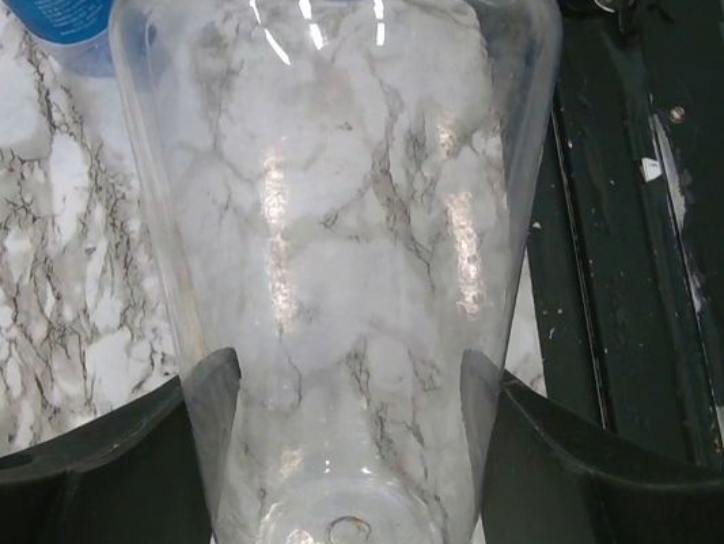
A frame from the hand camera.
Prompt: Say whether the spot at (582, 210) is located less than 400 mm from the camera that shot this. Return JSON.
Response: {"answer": true}

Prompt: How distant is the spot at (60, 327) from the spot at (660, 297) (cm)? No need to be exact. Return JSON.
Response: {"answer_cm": 37}

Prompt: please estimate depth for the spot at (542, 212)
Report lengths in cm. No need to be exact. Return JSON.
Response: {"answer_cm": 35}

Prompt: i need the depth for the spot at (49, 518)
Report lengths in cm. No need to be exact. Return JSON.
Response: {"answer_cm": 6}

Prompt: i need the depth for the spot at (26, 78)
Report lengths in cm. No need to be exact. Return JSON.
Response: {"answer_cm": 37}

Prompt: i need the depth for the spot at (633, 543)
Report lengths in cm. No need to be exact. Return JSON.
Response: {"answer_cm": 5}

